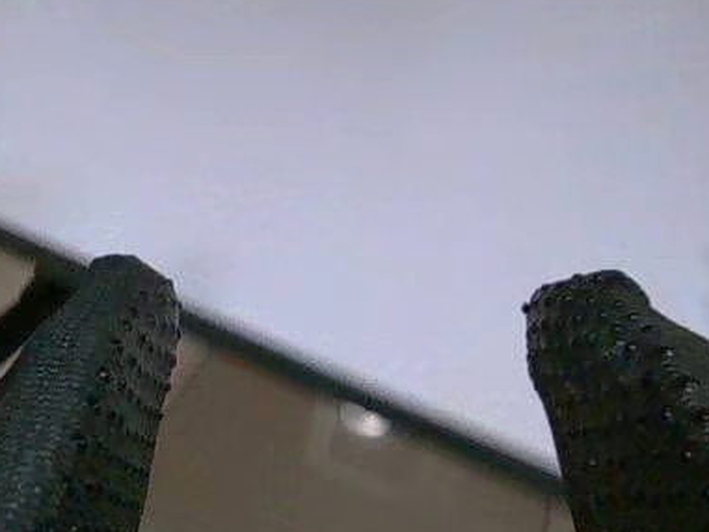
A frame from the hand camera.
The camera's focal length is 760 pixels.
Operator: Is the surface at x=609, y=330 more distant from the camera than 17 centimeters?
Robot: no
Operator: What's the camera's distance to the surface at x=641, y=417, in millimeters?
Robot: 77 millimeters
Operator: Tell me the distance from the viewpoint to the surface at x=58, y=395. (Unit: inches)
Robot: 2.6 inches
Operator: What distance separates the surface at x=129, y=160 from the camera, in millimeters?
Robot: 305 millimeters
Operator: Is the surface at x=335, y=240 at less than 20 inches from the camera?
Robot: yes
